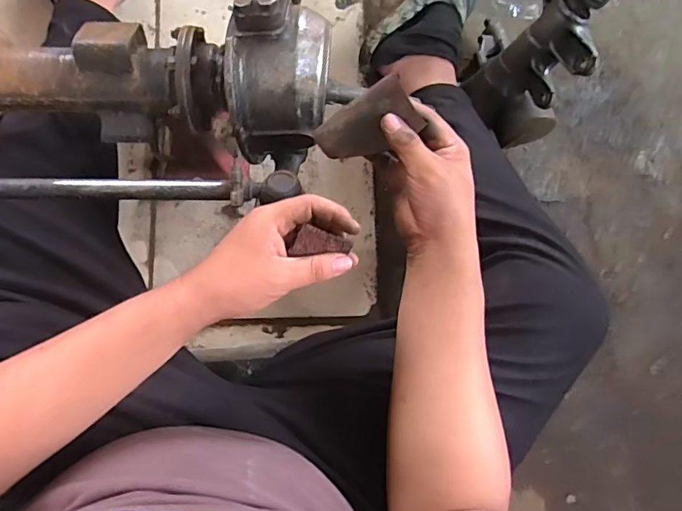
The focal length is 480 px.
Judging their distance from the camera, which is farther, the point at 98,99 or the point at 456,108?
the point at 456,108

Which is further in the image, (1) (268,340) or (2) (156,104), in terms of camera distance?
(1) (268,340)

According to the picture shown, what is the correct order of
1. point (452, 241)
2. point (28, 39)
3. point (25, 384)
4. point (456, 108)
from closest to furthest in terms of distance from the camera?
point (25, 384) → point (452, 241) → point (456, 108) → point (28, 39)

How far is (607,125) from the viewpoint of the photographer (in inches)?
33.92

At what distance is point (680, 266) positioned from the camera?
2.827 ft

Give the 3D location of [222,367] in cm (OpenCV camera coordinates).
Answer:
(-15.1, 13.9, 61.5)

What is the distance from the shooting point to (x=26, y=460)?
371 millimetres

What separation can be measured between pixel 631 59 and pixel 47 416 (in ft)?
3.239

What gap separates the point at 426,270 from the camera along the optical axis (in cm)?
45.6

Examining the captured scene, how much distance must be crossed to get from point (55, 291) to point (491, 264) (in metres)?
0.488

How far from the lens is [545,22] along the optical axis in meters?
0.645

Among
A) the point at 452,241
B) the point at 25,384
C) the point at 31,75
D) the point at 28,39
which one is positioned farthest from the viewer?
the point at 28,39

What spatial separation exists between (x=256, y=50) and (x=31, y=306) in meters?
0.360

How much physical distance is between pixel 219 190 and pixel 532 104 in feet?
1.641

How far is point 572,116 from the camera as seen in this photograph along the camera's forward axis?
34.04 inches

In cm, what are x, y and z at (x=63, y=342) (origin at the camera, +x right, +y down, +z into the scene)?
(-21.9, 6.8, 37.5)

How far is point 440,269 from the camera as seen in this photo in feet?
1.465

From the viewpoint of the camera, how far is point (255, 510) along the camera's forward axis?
1.163 feet

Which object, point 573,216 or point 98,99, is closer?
point 98,99

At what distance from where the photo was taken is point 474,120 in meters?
0.688

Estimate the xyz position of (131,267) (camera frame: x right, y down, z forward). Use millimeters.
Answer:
(-271, 14, 608)

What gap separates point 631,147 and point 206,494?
859 millimetres

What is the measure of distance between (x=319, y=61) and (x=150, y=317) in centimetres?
31.0
